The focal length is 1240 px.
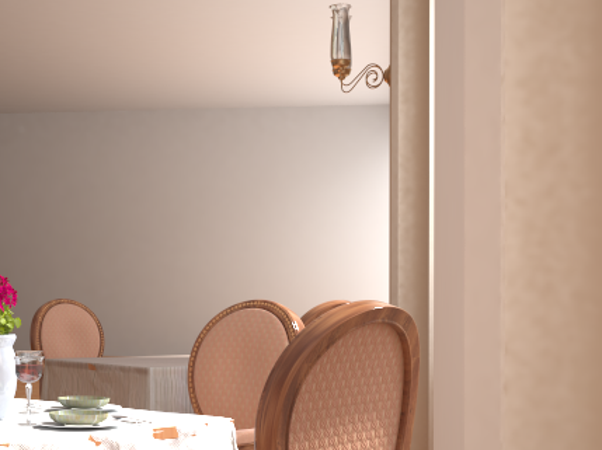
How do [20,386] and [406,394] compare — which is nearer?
[406,394]

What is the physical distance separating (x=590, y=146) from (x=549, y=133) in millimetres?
35

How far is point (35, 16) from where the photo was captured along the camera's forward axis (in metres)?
13.4

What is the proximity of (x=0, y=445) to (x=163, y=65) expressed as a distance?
14490 millimetres

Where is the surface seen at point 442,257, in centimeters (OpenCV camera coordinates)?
(16, 4, 145)

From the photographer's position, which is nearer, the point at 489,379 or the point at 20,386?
the point at 489,379

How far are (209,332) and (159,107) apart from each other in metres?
16.8

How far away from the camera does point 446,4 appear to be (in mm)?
1390

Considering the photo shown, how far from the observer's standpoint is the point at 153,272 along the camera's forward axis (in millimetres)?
20001

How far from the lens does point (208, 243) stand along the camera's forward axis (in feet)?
65.6

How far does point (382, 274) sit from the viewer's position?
1980cm

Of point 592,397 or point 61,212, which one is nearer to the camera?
point 592,397

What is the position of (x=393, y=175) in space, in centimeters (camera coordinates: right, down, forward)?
(39, -21, 547)

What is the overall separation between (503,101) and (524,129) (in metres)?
0.03

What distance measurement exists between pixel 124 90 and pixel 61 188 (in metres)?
2.72

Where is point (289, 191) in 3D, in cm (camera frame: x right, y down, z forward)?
(-19, -53, 1996)

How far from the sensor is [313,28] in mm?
14352

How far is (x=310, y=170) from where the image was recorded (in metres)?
20.0

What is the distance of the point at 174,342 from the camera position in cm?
1992

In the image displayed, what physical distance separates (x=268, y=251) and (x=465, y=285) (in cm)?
1882

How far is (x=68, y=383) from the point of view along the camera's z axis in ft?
16.2

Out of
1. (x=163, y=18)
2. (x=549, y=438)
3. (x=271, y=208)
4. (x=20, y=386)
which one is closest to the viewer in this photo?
(x=549, y=438)

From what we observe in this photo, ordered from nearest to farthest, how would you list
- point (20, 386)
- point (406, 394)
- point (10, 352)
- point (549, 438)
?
point (549, 438)
point (406, 394)
point (10, 352)
point (20, 386)
